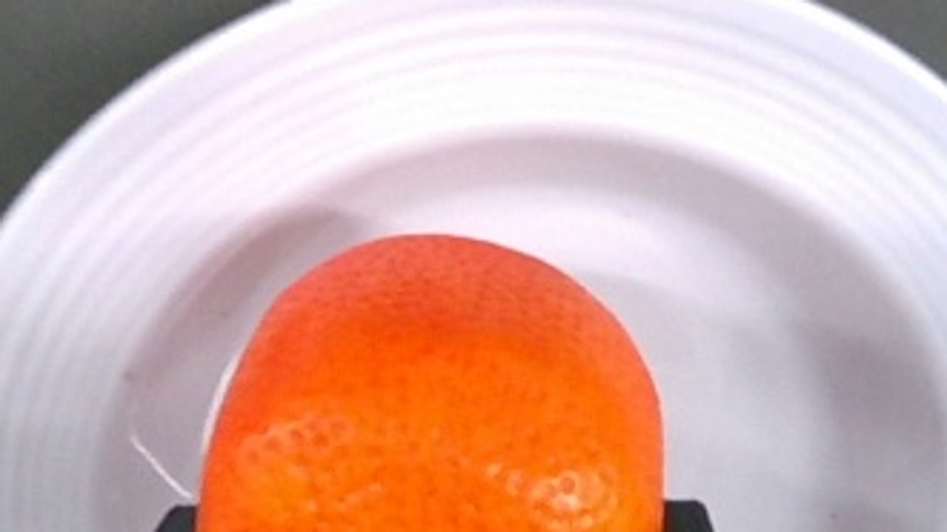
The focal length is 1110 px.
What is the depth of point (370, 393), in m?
0.14
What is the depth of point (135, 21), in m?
0.20
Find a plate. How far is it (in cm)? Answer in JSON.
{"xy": [854, 287], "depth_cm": 20.5}
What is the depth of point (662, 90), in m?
0.19
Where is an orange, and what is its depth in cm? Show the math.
Position in the image: (427, 516)
Edges: (202, 502), (662, 515)
Span in pixels = sqrt((662 - 202)^2 + (515 - 502)^2) = 460 px
Physical span: about 5.8 cm
Depth = focal length * physical span / span in pixels = 1110 * 5.8 / 460 = 14.0 cm
